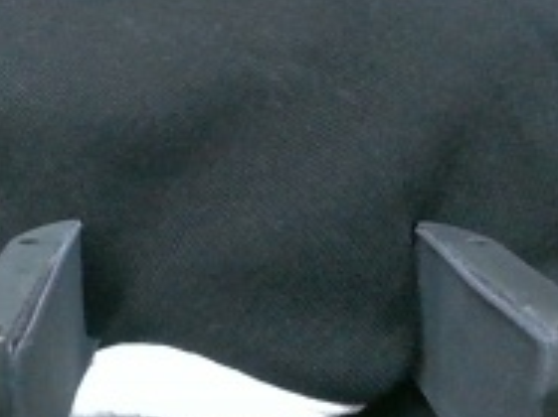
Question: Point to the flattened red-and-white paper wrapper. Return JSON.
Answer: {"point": null}

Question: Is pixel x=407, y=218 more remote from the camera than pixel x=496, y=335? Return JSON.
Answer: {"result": true}

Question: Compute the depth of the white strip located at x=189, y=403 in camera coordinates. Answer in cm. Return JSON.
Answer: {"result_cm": 10.6}

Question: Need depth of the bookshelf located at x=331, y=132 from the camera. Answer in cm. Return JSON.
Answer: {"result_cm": null}

